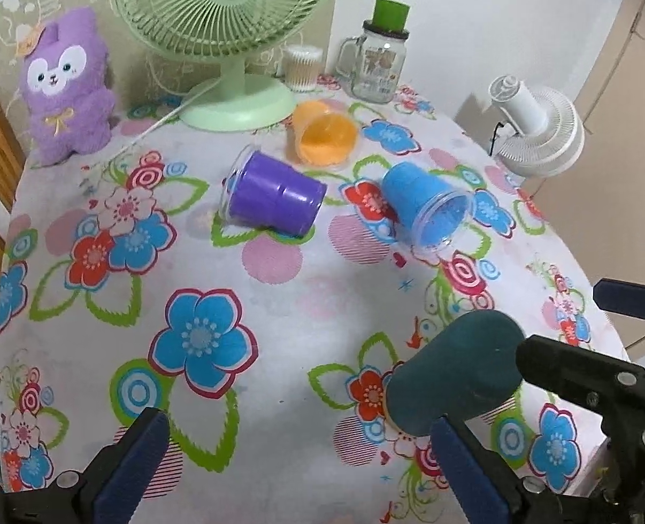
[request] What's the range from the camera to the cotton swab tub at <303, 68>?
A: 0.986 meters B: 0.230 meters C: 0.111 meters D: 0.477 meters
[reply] D: 0.477 meters
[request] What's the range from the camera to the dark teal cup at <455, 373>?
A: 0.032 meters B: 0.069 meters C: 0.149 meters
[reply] C: 0.149 meters
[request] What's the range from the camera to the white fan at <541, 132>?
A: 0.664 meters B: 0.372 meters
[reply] A: 0.664 meters
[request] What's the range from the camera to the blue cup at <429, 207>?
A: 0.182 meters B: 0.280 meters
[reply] B: 0.280 meters
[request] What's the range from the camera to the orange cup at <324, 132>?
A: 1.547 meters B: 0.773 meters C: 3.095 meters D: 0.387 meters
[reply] D: 0.387 meters
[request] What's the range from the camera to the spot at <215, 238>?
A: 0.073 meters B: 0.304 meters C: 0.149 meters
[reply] B: 0.304 meters
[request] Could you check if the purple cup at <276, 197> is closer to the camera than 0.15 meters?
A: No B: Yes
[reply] A: No
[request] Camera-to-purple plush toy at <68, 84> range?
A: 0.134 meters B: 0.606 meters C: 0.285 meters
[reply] C: 0.285 meters
